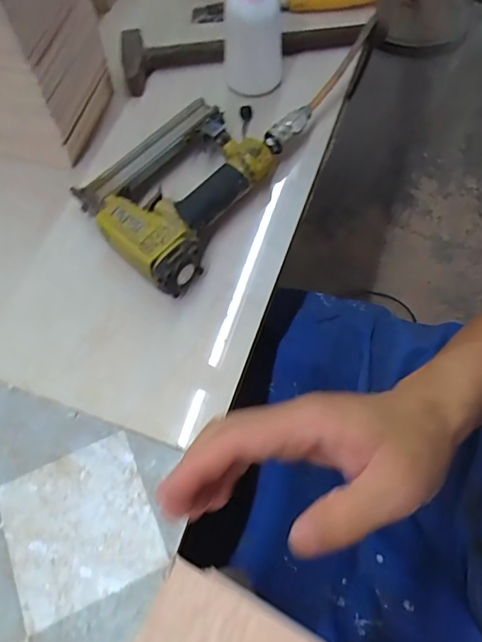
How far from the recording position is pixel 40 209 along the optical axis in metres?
0.441

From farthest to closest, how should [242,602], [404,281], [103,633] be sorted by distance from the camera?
[404,281]
[103,633]
[242,602]

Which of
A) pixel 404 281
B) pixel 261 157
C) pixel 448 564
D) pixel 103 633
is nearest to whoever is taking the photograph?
pixel 103 633

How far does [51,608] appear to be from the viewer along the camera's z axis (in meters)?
0.311

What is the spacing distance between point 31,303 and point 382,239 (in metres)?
1.050

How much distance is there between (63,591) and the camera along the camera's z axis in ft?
1.034

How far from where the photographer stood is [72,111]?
438 mm

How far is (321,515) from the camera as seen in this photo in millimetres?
221

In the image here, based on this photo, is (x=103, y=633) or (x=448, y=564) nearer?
(x=103, y=633)

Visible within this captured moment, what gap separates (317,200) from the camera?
1299 millimetres

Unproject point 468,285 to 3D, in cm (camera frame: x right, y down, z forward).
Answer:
(60.8, -9.4, 118.1)

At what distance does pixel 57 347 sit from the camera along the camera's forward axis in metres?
0.391

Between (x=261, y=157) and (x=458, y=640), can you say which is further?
(x=261, y=157)

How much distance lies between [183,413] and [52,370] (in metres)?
0.123

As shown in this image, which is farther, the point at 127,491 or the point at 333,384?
the point at 333,384

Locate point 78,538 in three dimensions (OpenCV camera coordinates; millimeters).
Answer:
(-121, 162, 329)

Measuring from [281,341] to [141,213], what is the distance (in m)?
0.192

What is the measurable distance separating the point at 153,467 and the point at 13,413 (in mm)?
130

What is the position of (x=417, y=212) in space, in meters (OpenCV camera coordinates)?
(0.509, -0.312, 1.272)

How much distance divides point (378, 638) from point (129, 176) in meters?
0.469

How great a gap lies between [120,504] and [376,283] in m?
1.036

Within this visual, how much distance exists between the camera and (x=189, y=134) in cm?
45.3

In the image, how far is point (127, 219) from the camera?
0.389 meters
